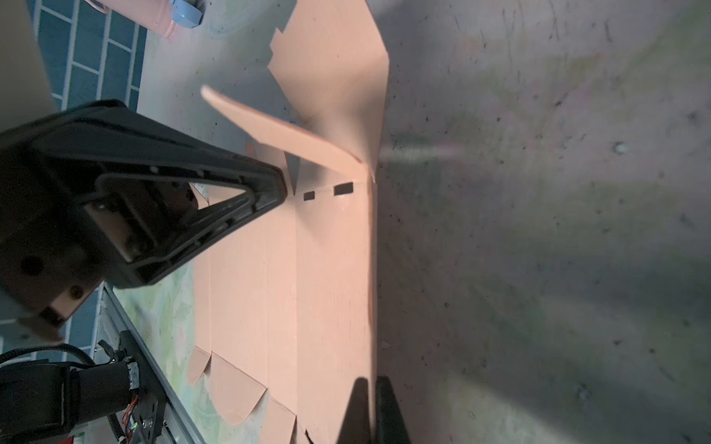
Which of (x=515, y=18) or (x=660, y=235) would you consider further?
(x=515, y=18)

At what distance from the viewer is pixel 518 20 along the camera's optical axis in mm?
128

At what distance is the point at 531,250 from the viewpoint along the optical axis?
0.371 ft

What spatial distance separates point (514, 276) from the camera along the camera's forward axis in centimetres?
11.6

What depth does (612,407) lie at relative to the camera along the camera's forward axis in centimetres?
9.1

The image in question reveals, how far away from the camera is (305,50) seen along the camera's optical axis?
0.14 metres

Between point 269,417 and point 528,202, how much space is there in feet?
0.76

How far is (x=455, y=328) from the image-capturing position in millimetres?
130

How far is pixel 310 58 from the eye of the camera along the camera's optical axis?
13.8cm

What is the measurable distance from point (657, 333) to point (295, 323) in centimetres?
17.8

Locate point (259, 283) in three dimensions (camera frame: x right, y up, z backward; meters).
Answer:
(-0.078, -0.049, -0.224)

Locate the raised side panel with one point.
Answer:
[365, 279]

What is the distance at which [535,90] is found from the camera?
11.9 cm

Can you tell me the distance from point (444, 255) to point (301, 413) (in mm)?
135

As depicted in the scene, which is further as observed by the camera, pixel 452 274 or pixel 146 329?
pixel 146 329

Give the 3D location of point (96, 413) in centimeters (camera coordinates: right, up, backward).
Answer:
(-33.4, -23.2, -35.3)

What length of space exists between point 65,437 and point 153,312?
5.85 inches
